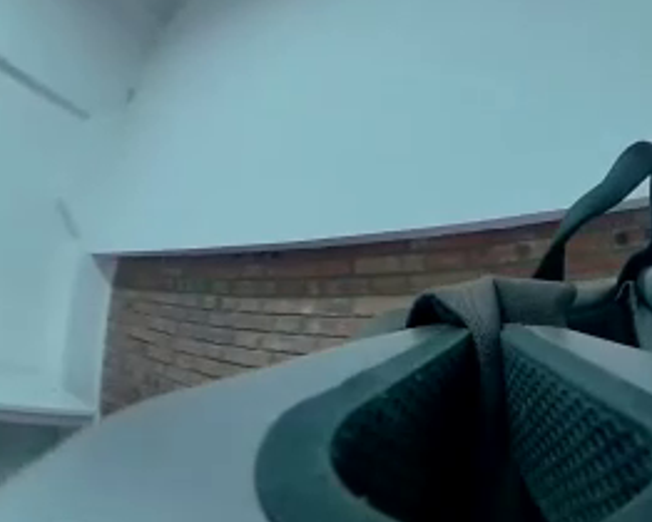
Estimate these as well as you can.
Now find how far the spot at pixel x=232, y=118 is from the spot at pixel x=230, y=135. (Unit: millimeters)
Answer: 83 millimeters
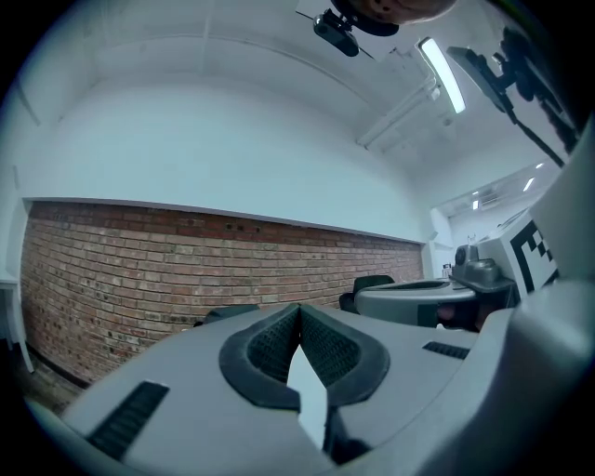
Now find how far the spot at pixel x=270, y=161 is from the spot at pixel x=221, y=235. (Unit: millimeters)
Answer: 651 millimeters
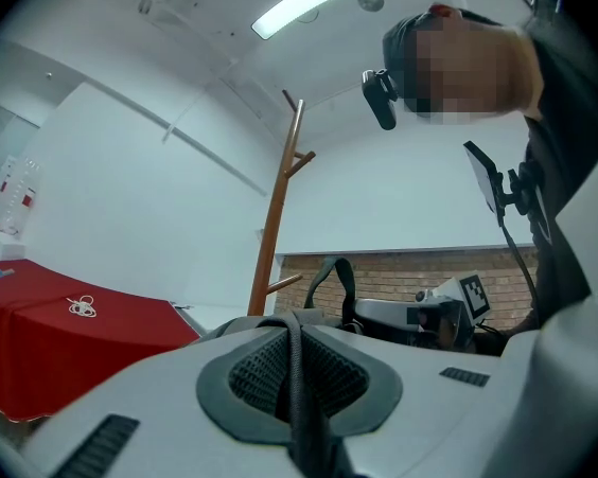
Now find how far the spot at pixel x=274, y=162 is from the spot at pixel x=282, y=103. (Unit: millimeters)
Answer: 801 millimeters
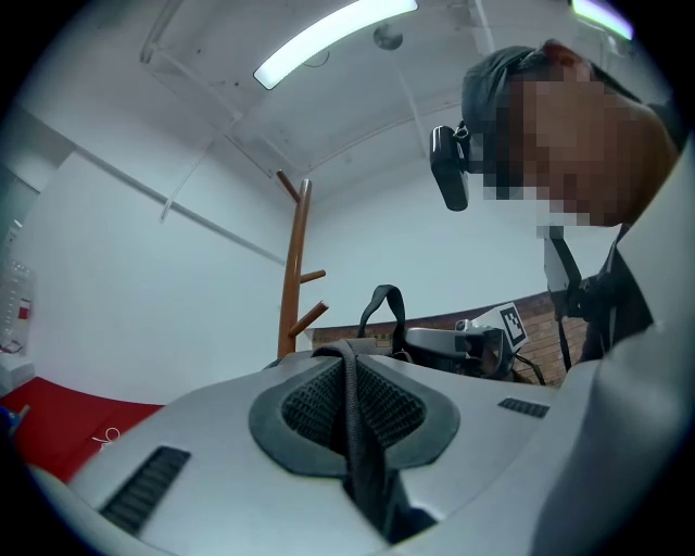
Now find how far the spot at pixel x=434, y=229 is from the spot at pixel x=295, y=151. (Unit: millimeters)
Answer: 1783 millimeters
